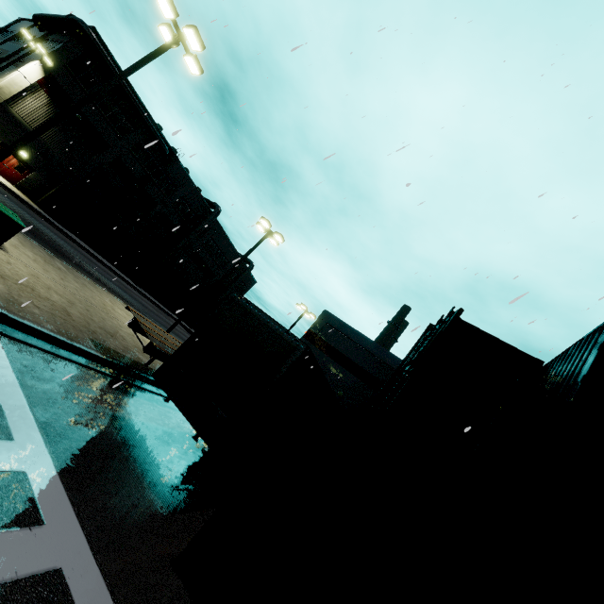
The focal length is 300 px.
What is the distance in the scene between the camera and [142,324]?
9.41 metres

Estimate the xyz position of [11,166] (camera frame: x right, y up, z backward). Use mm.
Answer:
(-26411, 12325, -27484)

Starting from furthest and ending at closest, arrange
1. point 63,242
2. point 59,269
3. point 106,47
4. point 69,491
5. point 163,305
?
point 163,305
point 106,47
point 63,242
point 59,269
point 69,491

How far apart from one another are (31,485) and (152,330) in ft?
20.6

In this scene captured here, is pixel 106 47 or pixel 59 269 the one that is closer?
pixel 59 269

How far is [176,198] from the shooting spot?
39938 mm

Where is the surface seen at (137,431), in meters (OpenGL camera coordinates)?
(-3.99, -3.14, -7.31)

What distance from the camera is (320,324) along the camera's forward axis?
28.4m

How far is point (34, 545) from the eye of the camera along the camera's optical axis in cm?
332

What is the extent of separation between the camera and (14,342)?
6.50 metres

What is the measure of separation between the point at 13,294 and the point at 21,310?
80cm

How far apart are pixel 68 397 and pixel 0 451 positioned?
8.09ft

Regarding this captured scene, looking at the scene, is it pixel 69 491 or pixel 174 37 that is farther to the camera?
pixel 174 37

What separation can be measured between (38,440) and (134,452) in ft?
7.09

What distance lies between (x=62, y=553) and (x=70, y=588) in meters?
0.41

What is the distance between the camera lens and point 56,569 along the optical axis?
328cm

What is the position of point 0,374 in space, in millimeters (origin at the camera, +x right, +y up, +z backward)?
(-5250, -1257, -5258)

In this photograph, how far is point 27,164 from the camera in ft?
92.5

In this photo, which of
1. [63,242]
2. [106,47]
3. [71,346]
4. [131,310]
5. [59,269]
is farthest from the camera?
[106,47]

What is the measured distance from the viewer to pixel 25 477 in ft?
12.9

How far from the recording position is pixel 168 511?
566 cm

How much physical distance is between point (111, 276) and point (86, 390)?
1059 inches

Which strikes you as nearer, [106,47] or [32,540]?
[32,540]
